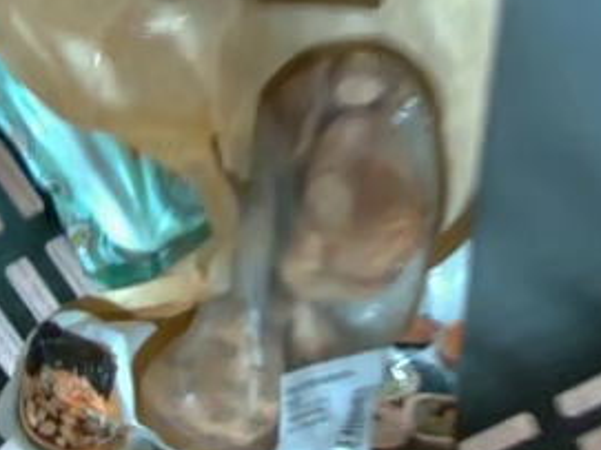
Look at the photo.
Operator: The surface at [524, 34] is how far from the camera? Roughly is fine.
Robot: Estimated at 228 mm.
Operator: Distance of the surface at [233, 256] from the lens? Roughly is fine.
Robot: 218 mm or so.
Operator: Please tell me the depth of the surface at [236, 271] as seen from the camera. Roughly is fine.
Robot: Around 216 mm.
